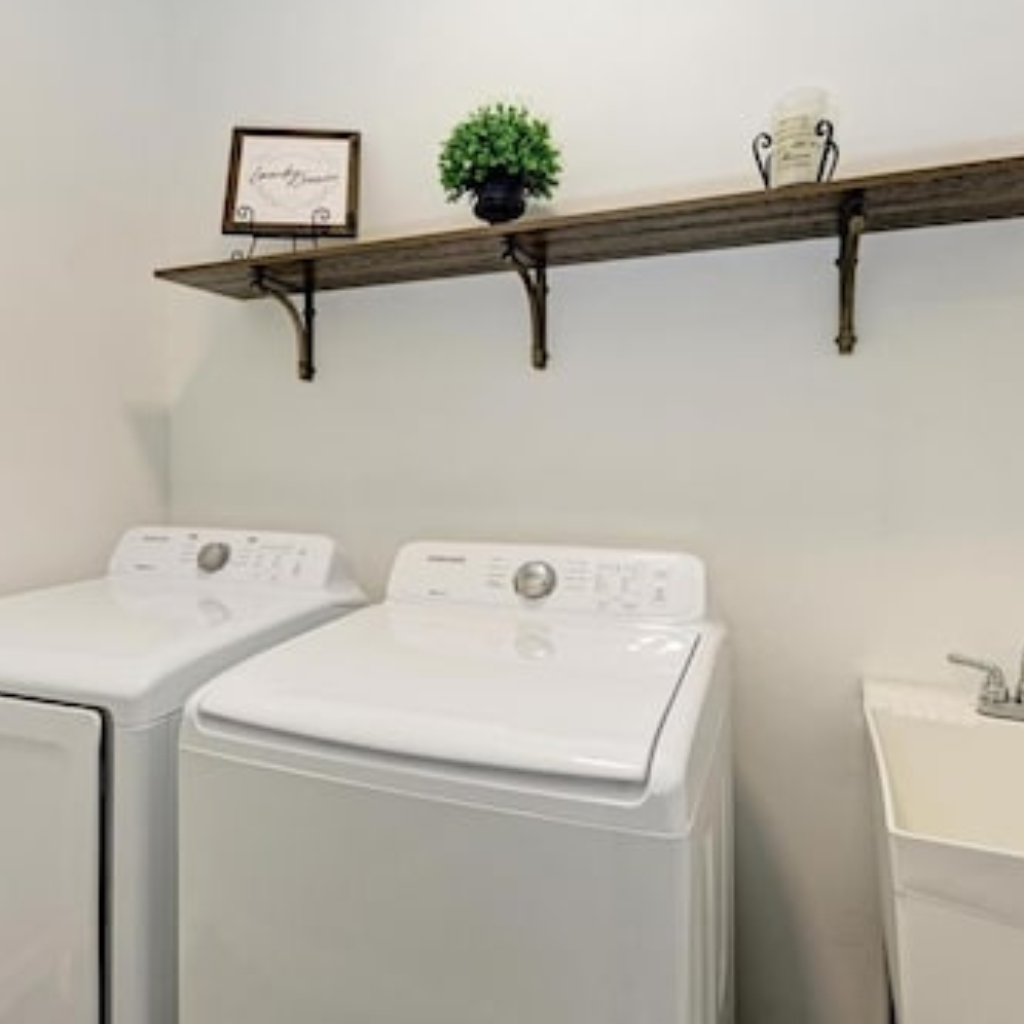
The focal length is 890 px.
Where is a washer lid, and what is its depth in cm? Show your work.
Position in the image: (467, 692)
Edge pixels: (214, 686), (670, 692)
Apparent size = sqrt((670 - 214)^2 + (692 - 686)^2) = 456 px
Actual size: about 57.2 cm
Distance from the camera = focal length * actual size / apparent size = 890 * 57.2 / 456 = 111.6 cm
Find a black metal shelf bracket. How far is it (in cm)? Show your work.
Position in the image: (849, 263)
Edge pixels: (843, 353), (855, 192)
Apparent size = sqrt((855 - 843)^2 + (353 - 192)^2) = 161 px
Actual size: about 24.4 cm
Distance from the camera = focal length * actual size / apparent size = 890 * 24.4 / 161 = 134.9 cm
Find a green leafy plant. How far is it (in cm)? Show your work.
Position in the image: (501, 152)
Edge pixels: (442, 155), (556, 149)
Apparent size = sqrt((556 - 442)^2 + (155 - 149)^2) = 114 px
Actual size: about 19.9 cm
Distance from the camera = focal length * actual size / apparent size = 890 * 19.9 / 114 = 155.4 cm
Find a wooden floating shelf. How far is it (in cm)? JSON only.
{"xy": [673, 235], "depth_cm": 150.4}
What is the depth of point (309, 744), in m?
1.036
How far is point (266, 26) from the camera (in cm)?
199.2
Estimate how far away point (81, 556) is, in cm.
184.0
